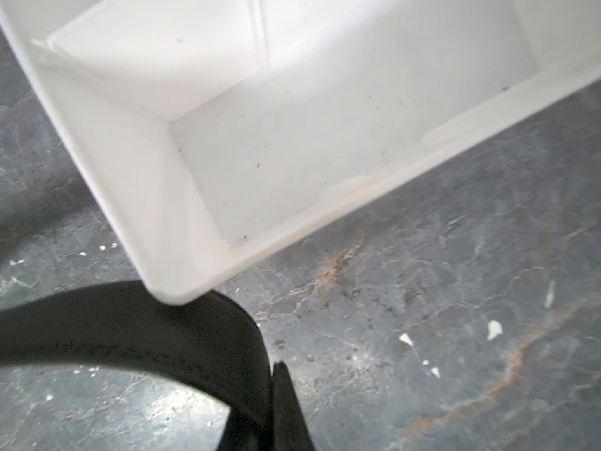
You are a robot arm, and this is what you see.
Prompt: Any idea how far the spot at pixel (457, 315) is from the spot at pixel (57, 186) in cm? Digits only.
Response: 24.3

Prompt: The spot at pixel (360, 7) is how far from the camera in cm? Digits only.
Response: 14.0

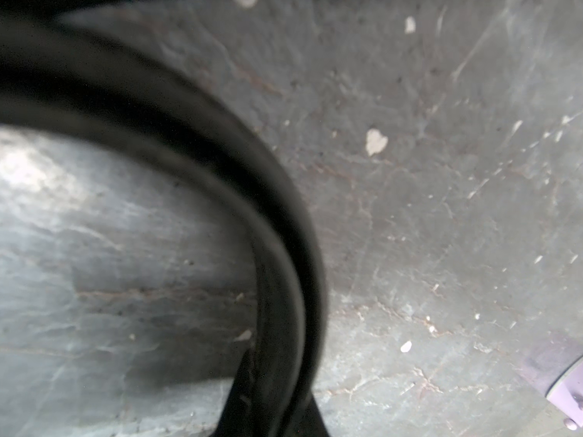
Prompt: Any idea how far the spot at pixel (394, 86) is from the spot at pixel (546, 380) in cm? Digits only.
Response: 42.6

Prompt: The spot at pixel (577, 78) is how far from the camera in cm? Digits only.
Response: 10.2

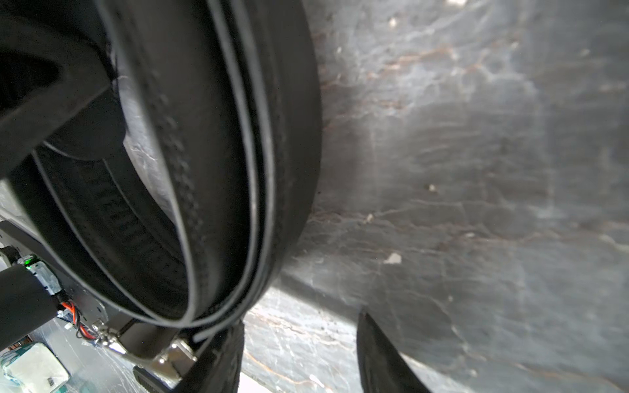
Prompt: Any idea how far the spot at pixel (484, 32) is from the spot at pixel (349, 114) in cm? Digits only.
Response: 3.5

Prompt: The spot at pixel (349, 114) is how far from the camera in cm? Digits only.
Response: 6.9

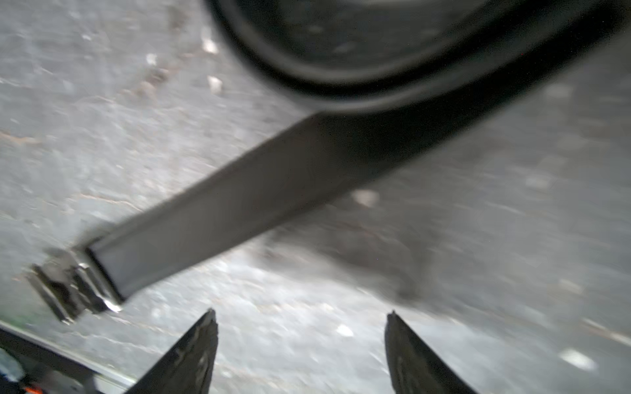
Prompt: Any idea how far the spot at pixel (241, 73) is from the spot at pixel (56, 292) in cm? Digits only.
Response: 19.1

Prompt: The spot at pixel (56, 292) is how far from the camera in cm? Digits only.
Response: 15.1

